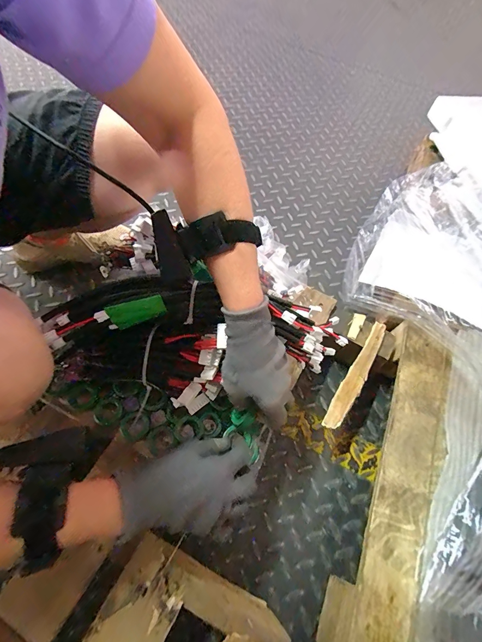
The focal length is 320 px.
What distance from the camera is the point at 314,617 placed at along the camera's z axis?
43.4cm

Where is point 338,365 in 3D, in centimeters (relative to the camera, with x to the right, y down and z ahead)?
(19.1, 8.8, 62.0)

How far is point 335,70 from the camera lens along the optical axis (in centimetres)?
116.2

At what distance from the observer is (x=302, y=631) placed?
425 mm

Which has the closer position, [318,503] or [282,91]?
[318,503]

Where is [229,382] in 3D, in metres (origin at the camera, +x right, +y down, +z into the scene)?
(-0.012, 0.064, 0.331)

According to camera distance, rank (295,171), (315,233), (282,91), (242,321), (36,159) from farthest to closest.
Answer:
(282,91)
(295,171)
(315,233)
(36,159)
(242,321)

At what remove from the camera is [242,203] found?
296 millimetres

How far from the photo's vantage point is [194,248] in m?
0.314

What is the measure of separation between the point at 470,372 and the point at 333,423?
0.771ft

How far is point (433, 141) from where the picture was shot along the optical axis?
785 mm

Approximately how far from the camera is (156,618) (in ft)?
1.102

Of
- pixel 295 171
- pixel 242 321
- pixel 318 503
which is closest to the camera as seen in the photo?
pixel 242 321

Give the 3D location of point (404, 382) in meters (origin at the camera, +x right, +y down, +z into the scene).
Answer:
(0.257, 0.097, 0.497)

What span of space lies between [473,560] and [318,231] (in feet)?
2.142

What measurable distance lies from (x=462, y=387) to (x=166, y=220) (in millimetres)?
497

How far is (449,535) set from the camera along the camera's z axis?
36.9cm

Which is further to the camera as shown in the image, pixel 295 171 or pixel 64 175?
pixel 295 171

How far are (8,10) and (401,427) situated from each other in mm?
574

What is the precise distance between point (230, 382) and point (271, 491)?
0.279 m

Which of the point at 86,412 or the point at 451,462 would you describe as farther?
the point at 451,462

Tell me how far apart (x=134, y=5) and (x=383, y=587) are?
23.36 inches

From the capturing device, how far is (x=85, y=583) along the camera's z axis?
385 millimetres
